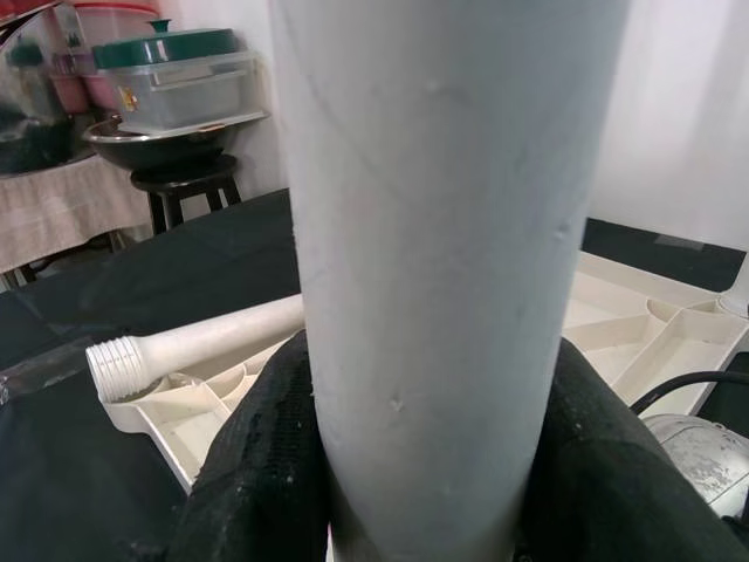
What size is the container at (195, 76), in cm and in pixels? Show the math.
Actual size ≈ 26.8 cm
Opposite edges: (117, 90), (252, 67)
Size in the image = sqrt((252 - 117)^2 + (90 - 67)^2) = 137 px
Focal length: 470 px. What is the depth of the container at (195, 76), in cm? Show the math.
Distance = focal length * actual size / size in the image = 470 * 26.8 / 137 = 91.9 cm
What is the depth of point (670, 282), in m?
0.480
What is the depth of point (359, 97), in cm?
4.9
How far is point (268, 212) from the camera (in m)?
0.787
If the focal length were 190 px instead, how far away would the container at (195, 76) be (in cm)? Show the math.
Distance = focal length * actual size / size in the image = 190 * 26.8 / 137 = 37.2 cm
